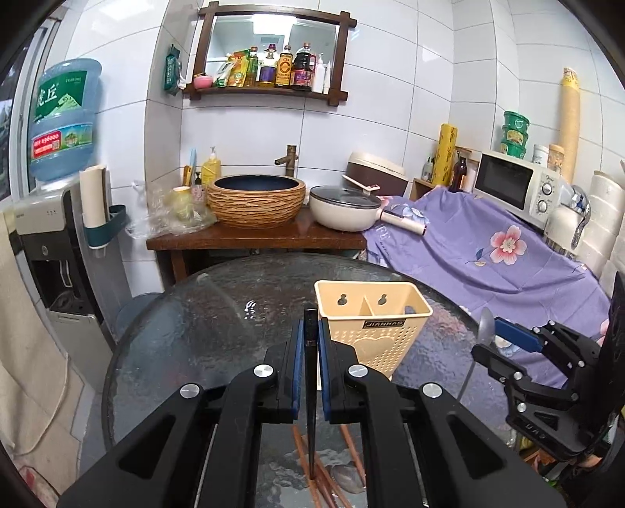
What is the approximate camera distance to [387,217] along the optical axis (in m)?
0.85

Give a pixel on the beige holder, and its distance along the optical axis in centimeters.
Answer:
[375,324], 26.0 centimeters

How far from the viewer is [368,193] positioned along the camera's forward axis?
91.6 centimetres

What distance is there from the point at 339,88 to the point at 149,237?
1048 mm

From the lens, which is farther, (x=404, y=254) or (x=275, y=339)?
(x=404, y=254)

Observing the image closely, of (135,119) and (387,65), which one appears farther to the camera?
(387,65)

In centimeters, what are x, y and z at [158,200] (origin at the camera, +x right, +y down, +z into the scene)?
(-53.2, -21.5, 68.6)

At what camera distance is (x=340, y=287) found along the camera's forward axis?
31.3 centimetres

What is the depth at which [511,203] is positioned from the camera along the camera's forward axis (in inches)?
29.08

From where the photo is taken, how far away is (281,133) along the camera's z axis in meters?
1.02

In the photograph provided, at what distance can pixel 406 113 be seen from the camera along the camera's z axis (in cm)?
107.2

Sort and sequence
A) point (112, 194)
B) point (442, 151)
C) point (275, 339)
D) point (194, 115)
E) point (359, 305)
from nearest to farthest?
point (359, 305)
point (275, 339)
point (112, 194)
point (194, 115)
point (442, 151)

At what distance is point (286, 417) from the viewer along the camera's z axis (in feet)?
0.20

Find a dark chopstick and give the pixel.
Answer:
(311,391)

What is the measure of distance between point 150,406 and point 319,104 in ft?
4.12

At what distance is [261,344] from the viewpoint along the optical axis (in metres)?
0.40

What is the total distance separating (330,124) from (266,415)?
1.23m

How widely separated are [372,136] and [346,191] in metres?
0.46

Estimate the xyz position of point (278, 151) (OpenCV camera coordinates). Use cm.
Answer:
(-16.2, -54.0, 106.7)
